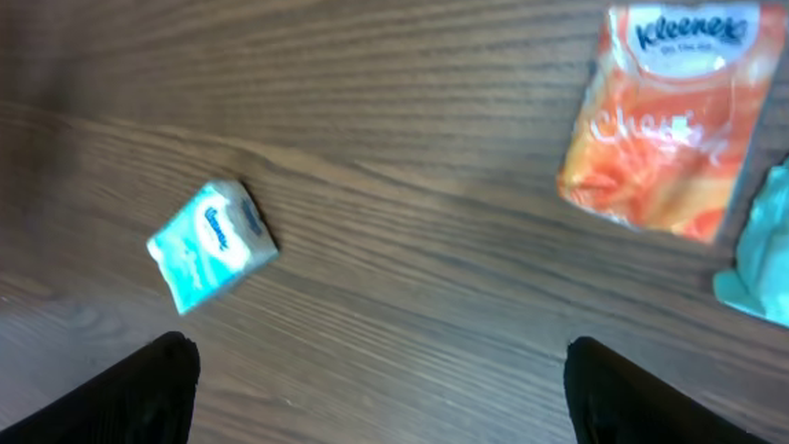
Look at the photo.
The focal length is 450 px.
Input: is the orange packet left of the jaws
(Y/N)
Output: N
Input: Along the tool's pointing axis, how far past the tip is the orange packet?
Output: Looks like 7.0cm.
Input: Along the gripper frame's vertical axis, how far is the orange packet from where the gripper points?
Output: Moving 3.3cm up aligns it.
